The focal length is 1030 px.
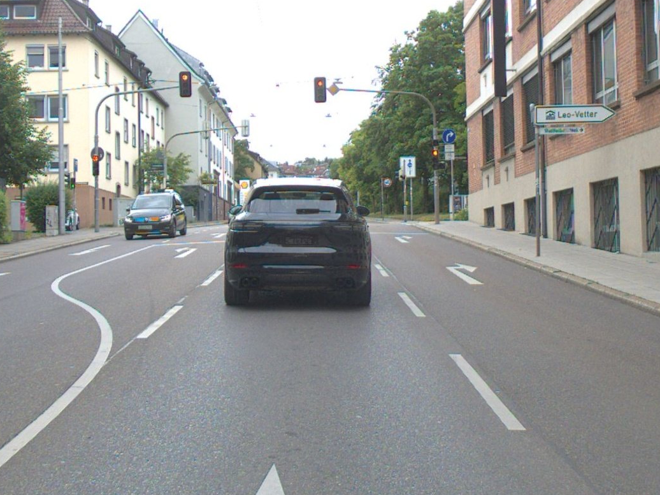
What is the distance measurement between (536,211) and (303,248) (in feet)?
66.8

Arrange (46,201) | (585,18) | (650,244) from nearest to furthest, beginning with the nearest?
1. (650,244)
2. (585,18)
3. (46,201)

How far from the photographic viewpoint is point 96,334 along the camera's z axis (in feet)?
36.5

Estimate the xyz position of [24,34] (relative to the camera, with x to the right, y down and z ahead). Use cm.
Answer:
(-1828, -1212, 6114)

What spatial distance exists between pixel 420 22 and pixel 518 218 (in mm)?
36121

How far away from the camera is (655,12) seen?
2089 cm

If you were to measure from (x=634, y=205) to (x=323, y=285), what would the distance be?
10583 millimetres

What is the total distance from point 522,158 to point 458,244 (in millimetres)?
4928

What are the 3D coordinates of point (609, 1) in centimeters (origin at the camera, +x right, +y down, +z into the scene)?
(625, -523, 2269)

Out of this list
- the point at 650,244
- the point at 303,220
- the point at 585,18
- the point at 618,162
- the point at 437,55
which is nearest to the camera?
the point at 303,220

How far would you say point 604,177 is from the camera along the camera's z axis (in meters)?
23.4

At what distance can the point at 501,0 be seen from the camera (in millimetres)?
33164

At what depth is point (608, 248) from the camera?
24.0 m

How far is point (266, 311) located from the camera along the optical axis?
13.2 meters

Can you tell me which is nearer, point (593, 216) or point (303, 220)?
point (303, 220)

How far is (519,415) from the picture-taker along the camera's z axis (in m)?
7.15

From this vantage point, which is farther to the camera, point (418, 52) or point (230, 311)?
point (418, 52)

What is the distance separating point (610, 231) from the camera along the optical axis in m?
24.2

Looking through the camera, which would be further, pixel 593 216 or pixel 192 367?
pixel 593 216

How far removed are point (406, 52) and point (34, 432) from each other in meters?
64.4

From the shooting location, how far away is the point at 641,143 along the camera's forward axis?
20.8 meters

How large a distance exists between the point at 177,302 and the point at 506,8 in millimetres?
25219

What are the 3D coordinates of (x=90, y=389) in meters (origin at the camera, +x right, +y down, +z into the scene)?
(-1.87, 1.05, 8.09)
